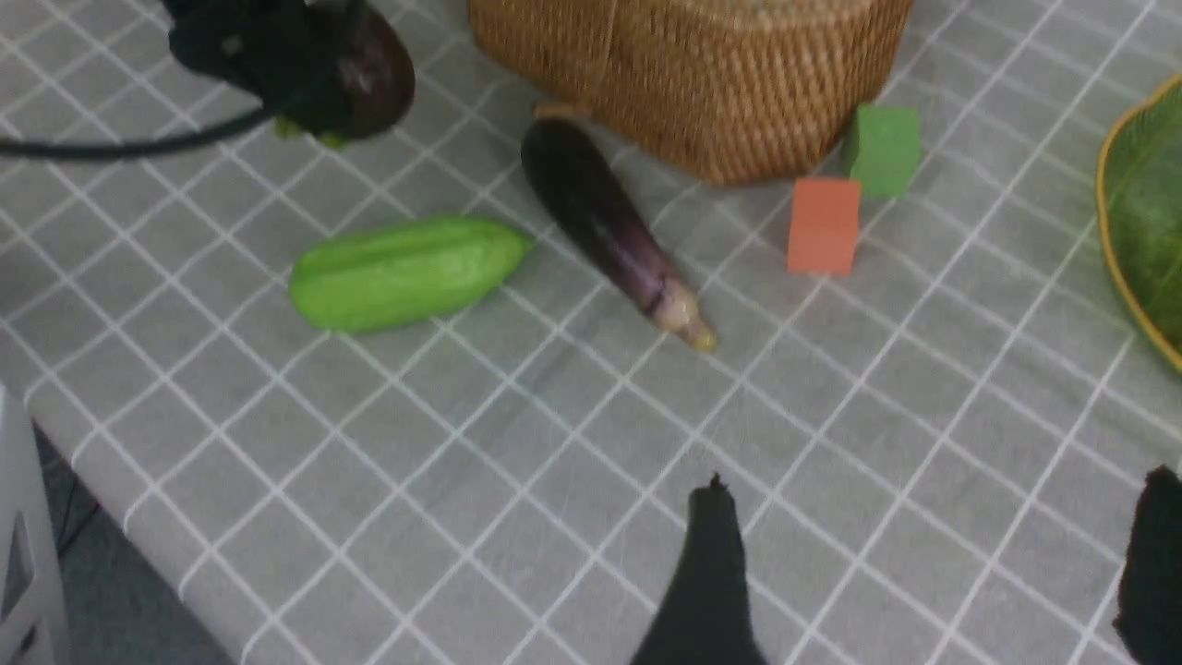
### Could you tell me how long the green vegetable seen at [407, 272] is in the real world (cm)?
approx. 13.0 cm

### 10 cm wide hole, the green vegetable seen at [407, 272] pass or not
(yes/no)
yes

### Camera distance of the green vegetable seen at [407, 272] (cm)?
approx. 43.2 cm

